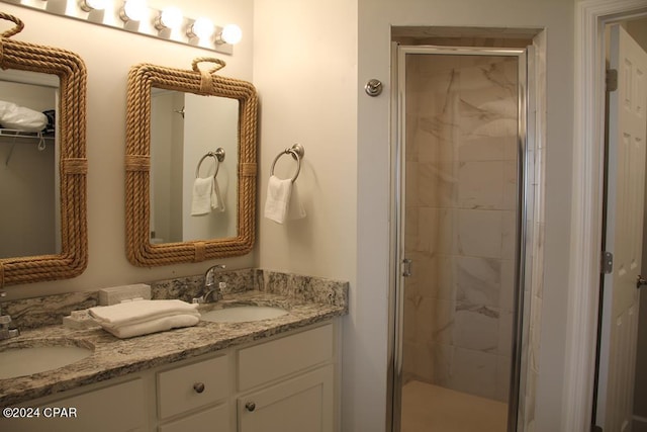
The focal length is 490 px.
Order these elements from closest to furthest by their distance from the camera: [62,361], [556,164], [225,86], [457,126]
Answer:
[62,361] → [556,164] → [225,86] → [457,126]

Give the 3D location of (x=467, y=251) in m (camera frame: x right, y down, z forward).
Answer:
(0.82, 0.20, 2.79)

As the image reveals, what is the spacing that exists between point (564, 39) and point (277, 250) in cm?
146

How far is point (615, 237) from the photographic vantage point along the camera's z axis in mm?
1882

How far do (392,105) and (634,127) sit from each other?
1.05 metres

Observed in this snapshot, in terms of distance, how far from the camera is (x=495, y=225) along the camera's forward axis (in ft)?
8.93

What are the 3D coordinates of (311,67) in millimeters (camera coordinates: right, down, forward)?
(-50, -638, 2096)

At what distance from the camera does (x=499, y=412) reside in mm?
2385

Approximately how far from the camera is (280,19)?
7.27ft

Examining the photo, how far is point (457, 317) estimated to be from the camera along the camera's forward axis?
282 cm

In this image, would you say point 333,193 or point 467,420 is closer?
point 333,193

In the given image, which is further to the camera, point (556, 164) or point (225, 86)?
point (225, 86)

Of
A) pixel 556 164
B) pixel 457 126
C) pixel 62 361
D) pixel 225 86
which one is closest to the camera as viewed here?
pixel 62 361

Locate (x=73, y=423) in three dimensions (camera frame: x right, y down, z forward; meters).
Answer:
(-0.65, 0.54, 1.26)

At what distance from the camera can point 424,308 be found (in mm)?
2727

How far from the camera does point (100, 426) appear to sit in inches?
51.6

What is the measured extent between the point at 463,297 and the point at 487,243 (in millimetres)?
344

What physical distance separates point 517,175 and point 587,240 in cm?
36

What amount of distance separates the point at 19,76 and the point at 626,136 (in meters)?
2.27

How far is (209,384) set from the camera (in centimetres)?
156

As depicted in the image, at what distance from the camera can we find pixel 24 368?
145 cm

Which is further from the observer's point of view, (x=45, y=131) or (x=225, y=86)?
(x=225, y=86)

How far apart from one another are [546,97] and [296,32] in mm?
1068
